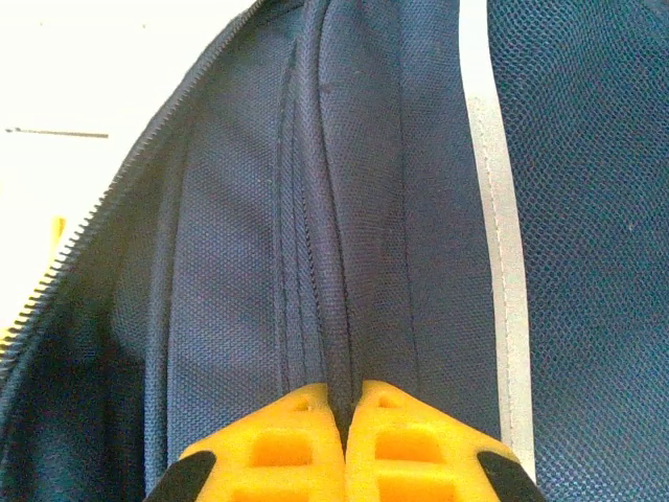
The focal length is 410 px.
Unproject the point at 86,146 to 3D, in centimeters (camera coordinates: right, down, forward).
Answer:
(-19.5, -8.6, 32.3)

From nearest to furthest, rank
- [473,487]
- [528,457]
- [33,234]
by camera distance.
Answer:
[473,487] < [528,457] < [33,234]

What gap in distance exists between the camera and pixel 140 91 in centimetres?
32.4

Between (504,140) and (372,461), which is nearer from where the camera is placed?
(372,461)

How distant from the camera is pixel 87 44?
0.343 meters

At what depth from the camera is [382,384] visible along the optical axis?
3.41 inches

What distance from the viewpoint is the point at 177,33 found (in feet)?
1.080

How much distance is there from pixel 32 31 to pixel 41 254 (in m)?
0.203

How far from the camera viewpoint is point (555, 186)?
10.9 centimetres

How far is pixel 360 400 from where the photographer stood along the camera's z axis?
8.1 centimetres

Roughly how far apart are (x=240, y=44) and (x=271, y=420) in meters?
0.112

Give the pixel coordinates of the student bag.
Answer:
(418, 209)

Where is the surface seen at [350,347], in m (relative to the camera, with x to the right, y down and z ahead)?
(0.003, 0.019, 0.087)

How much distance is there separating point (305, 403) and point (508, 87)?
0.097 metres

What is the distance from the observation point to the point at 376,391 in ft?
0.274

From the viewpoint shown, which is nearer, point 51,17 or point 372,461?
point 372,461

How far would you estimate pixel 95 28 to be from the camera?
0.344m
